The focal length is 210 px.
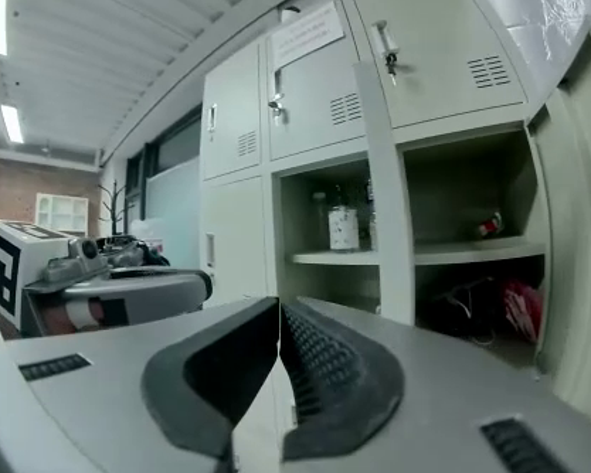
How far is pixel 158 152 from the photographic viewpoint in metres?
2.63

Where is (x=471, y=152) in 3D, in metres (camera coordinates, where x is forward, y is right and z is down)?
(0.433, 0.450, -0.189)

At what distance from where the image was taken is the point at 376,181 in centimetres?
37.6

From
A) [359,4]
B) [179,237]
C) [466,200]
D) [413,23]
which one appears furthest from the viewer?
[179,237]

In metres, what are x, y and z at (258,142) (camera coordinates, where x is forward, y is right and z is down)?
(0.520, -0.097, -0.246)

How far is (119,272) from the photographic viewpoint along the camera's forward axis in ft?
0.54

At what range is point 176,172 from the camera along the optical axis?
2159 millimetres

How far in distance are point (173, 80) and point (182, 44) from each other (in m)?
0.37

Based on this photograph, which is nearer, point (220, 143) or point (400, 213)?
point (400, 213)

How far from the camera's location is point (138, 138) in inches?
95.77

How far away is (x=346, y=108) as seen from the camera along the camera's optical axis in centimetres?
38.8

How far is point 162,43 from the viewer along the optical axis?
3.944ft

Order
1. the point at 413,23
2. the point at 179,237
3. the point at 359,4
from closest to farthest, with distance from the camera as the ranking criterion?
the point at 413,23
the point at 359,4
the point at 179,237

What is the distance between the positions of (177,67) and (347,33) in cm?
200.9

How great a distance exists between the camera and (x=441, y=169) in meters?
0.57

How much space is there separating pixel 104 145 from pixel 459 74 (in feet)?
15.98

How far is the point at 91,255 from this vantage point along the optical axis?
14.2 centimetres

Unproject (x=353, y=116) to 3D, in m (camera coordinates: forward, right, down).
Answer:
(0.383, 0.122, -0.237)

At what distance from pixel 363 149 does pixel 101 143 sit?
467.1cm

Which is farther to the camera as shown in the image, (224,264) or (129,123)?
(129,123)

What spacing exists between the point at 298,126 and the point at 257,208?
0.23 meters

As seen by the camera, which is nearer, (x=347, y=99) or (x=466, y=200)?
(x=347, y=99)

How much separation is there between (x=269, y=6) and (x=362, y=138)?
56.66 inches
